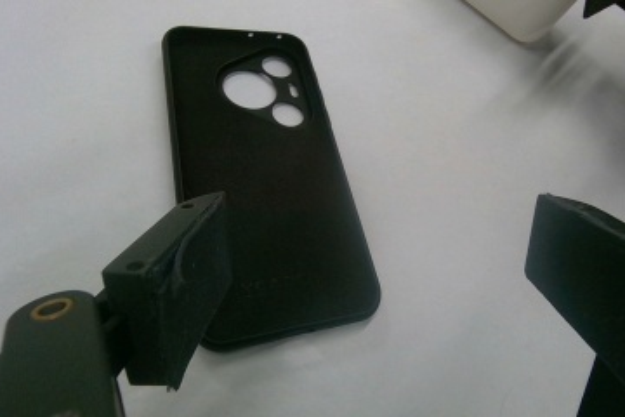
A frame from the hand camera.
Pick the nearer of the cut-out at column 249, row 89 and the black phone case. -> black phone case
narrower than 2 in, the cut-out at column 249, row 89? -> Yes.
